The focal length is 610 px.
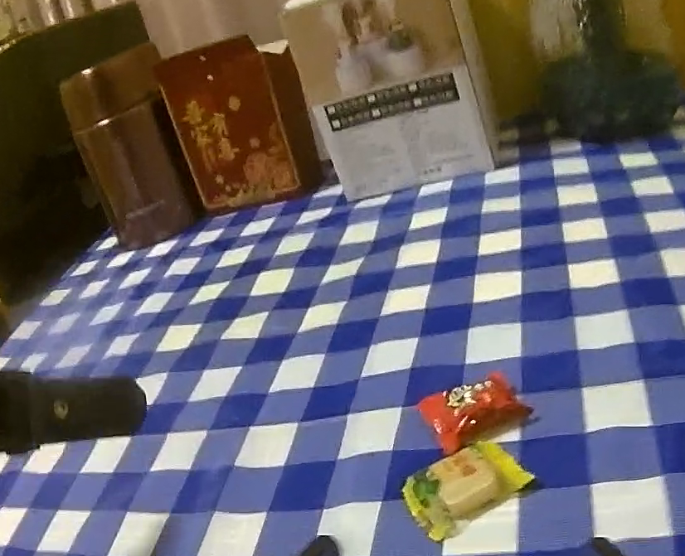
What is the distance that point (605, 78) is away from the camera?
18.11 inches

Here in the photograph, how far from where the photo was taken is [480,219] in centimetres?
42.8

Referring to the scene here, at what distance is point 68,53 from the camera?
32.58 inches

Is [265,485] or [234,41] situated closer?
[265,485]

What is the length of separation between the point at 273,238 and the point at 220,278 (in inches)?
2.50

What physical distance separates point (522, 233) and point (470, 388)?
0.568 feet

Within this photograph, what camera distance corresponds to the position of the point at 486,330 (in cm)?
31.2

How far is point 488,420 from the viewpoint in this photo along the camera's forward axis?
0.24m

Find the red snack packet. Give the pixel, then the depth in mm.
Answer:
(473, 409), 243 mm

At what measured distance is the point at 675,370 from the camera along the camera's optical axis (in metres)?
0.24

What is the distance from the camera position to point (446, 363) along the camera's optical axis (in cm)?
30.0

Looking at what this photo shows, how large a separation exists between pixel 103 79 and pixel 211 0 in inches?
39.38

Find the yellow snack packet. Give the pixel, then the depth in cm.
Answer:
[468, 489], 21.2 cm

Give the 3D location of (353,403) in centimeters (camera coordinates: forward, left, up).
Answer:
(29.8, -0.5, -6.1)

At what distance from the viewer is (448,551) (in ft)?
0.66

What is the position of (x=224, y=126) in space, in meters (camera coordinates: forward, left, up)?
(0.566, 0.113, 0.144)

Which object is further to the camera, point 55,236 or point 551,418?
point 55,236

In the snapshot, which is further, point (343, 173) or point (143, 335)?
point (343, 173)

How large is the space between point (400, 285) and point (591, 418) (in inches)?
6.77
